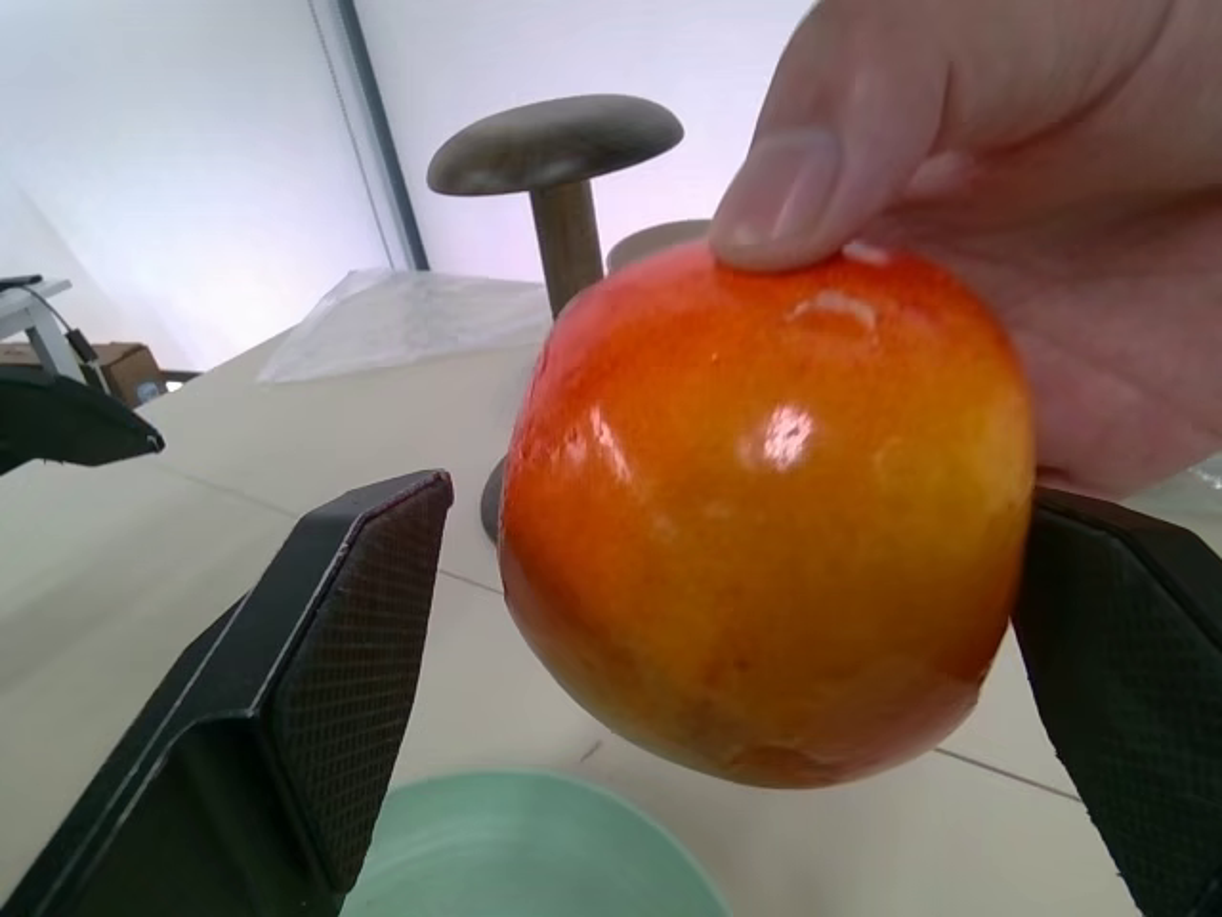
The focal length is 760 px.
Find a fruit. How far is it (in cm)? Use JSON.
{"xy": [764, 516], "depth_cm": 7.5}
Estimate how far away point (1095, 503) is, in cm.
8.2
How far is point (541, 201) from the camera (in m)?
0.345
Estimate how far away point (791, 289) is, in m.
0.081
